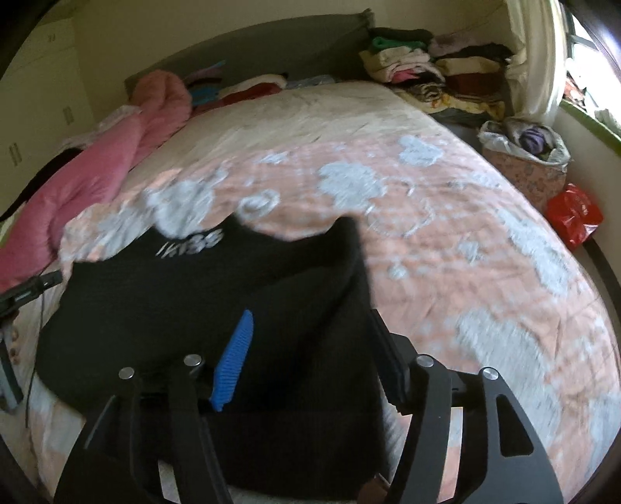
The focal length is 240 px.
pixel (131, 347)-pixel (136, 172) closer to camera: Pixel (131, 347).
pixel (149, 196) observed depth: 403 mm.
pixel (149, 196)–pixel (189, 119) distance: 1152 mm.
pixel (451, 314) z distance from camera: 168 mm.
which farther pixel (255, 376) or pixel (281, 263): Pixel (281, 263).
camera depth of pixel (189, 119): 1188 mm.
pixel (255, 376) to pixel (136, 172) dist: 844 mm.
